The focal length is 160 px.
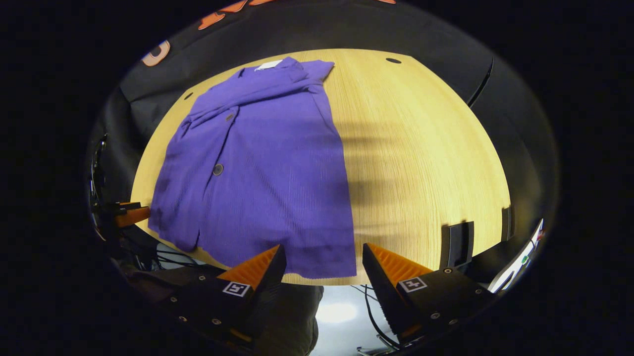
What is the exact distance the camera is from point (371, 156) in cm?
20.6

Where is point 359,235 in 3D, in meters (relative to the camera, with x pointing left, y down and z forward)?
(-0.049, 0.071, 0.175)

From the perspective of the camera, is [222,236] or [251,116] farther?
[251,116]

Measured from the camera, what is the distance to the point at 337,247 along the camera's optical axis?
0.171 metres

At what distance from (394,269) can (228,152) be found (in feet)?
0.896

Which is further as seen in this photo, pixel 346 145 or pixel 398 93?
pixel 398 93

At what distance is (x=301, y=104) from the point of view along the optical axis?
247mm

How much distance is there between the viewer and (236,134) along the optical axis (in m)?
0.234

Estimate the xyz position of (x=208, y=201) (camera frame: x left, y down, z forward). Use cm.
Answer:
(16.8, 3.3, 20.0)

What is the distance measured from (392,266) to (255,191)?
0.599 ft

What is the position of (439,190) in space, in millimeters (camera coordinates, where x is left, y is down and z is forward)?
(-172, 12, 180)

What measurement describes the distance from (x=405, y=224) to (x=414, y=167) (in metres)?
0.091

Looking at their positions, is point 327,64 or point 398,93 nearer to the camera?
point 398,93

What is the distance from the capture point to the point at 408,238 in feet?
0.546

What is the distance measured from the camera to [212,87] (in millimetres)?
352

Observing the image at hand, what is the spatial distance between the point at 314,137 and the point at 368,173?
9.4 centimetres

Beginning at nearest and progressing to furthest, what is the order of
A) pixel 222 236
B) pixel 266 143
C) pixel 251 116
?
pixel 222 236, pixel 266 143, pixel 251 116

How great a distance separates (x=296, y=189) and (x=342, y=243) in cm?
9.2

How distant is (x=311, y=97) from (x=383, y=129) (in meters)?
0.142

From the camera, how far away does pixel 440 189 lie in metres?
0.181

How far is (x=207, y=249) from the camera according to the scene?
7.08 inches

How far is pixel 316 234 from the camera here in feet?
0.578

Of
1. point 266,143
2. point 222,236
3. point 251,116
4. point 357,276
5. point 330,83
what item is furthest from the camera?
point 330,83
